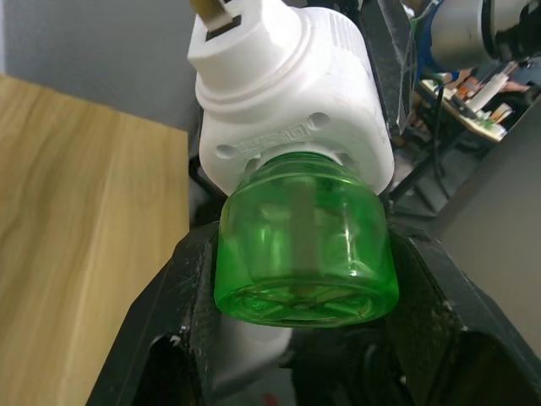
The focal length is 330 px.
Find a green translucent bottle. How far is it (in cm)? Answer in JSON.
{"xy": [305, 260], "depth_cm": 6.6}
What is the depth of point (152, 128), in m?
0.537
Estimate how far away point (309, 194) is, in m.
0.073
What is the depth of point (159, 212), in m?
0.405
